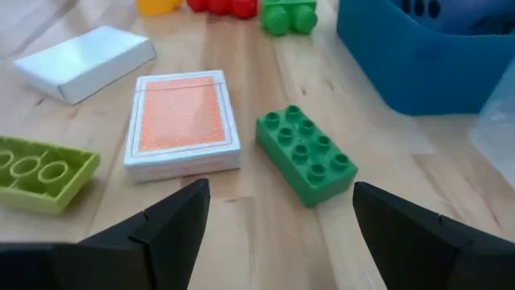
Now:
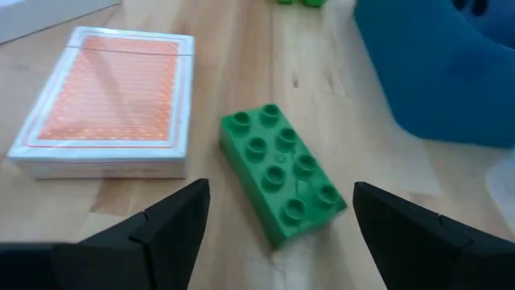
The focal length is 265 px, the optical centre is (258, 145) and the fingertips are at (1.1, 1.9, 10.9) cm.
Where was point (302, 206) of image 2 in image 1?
[323, 168]
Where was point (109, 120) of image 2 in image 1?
[181, 133]
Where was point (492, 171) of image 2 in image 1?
[472, 131]
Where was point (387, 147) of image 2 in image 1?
[385, 125]
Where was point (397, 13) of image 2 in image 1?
[371, 26]
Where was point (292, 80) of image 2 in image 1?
[301, 90]
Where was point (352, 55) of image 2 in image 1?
[343, 64]
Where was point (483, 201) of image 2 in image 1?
[470, 154]
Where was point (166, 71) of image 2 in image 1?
[210, 96]
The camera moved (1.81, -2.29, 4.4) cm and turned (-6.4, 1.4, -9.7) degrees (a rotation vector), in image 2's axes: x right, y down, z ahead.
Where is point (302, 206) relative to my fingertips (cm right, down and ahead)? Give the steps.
In image 1: (323, 168)
Lens distortion: small
Corrected for the turn = (323, 168) rotated by (6.4, -1.4, 9.7) degrees = (314, 148)
Parallax in y = 148 - 206 = -58 px
Pixels from centre = 148 - 145 = 3 px
Depth = (focal length × move down - pixels from centre × move ahead) / parallax = (265 × (-2.29) - 3 × 4.4) / (-58) = (-606.85 - 13.2) / (-58) = -620.05 / (-58) = 10.7 cm
Right of the camera = (x - centre x) × depth / focal length = (302 - 258) × 10.7 / 265 = 1.8 cm
Down from the camera = (y - centre y) × depth / focal length = (206 - 145) × 10.7 / 265 = 2.5 cm
From the fingertips = (right, down, depth) - fingertips = (1.8, 2.5, 10.7) - (1.1, 1.9, 10.9) = (0.7, 0.6, -0.2) cm
Between the fingers? yes
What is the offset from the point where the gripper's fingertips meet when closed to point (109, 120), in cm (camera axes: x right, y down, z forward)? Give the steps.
In image 1: (181, 133)
Lens distortion: small
Corrected for the turn = (181, 133) rotated by (6.4, -1.4, 9.7) degrees = (179, 89)
Parallax in x = 179 - 109 = 70 px
Pixels from centre = 179 - 258 = -79 px
Depth = (focal length × move right - pixels from centre × move ahead) / parallax = (265 × 1.81 - (-79) × 4.4) / 70 = (479.65 - (-347.6)) / 70 = 827.25 / 70 = 11.8 cm
Right of the camera = (x - centre x) × depth / focal length = (109 - 258) × 11.8 / 265 = -6.6 cm
Down from the camera = (y - centre y) × depth / focal length = (120 - 145) × 11.8 / 265 = -1.1 cm
From the fingertips = (right, down, depth) - fingertips = (-6.6, -1.1, 11.8) - (1.1, 1.9, 10.9) = (-7.7, -3.0, 0.9) cm
Between the fingers? no
